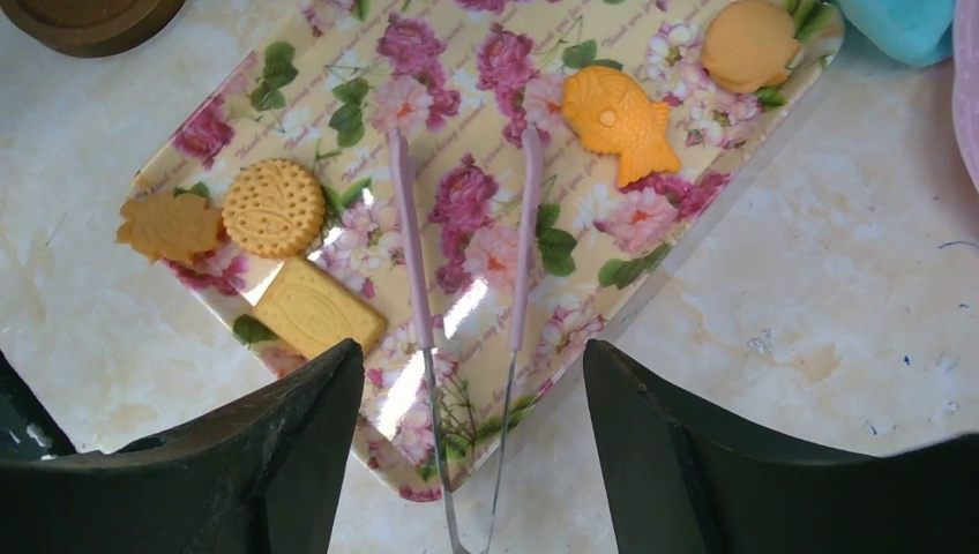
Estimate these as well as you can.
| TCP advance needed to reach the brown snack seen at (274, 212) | 0.093 metres |
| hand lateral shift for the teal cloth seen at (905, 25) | right: 0.179 metres |
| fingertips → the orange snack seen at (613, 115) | 0.131 metres |
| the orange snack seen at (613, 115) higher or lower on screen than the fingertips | higher |
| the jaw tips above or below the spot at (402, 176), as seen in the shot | below |
